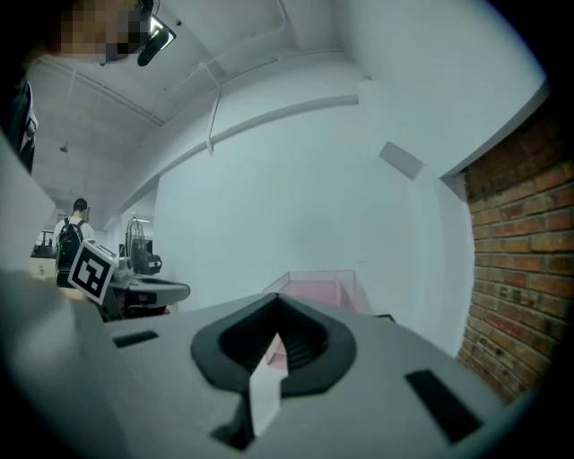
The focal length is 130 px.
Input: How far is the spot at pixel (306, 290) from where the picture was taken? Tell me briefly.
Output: The camera is 61.7 cm from the spot at pixel (306, 290).
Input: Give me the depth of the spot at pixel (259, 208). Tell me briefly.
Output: 80.2 cm or so.
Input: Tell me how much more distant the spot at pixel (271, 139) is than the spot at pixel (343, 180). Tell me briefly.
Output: Roughly 16.7 cm farther from the camera.
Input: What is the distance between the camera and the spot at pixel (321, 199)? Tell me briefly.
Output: Looks like 69.2 cm.
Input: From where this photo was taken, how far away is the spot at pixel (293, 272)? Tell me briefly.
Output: The depth is 65.3 cm.
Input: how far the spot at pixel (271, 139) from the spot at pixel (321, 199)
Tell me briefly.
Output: Estimated: 56.0 cm.
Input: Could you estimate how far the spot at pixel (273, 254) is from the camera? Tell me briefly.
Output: It's roughly 74.7 cm from the lens.
